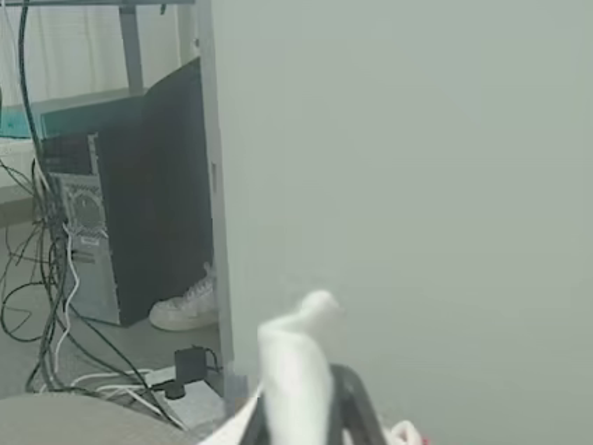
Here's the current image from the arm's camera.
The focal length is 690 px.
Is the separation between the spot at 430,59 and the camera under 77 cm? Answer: yes
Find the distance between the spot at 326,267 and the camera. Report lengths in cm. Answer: 71.4
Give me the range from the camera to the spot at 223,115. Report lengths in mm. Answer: 757
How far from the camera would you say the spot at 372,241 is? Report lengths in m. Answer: 0.667
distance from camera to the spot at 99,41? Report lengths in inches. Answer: 84.9
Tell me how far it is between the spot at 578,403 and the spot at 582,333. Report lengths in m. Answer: 0.062
